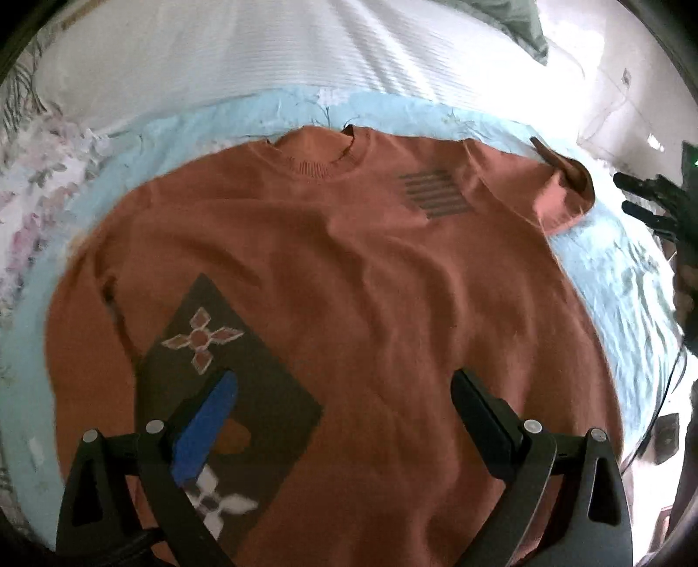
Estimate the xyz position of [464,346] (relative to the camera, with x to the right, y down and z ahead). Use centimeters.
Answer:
(9.6, 4.3, 19.7)

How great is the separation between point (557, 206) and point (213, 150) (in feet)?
1.63

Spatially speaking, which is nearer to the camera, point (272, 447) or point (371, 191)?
point (272, 447)

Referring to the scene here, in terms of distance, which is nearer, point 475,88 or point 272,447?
point 272,447

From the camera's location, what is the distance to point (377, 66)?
0.36 meters

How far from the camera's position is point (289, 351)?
187 millimetres

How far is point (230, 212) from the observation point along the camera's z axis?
232 mm

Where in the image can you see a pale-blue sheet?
[611,284]

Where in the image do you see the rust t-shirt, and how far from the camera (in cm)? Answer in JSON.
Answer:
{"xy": [349, 284], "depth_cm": 21.8}

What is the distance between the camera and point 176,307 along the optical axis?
0.638 ft

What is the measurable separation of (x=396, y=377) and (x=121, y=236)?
11.89 inches

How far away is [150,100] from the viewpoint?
29.8 cm

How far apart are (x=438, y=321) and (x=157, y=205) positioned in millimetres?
319

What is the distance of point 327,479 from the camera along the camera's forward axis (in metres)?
0.14

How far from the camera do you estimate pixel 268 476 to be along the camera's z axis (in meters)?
0.14

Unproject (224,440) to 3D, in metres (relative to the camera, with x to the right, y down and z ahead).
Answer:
(-0.080, 0.100, 0.149)

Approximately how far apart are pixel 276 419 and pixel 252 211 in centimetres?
18.2

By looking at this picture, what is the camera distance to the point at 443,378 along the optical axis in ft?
0.60

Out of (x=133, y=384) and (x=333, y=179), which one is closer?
(x=133, y=384)
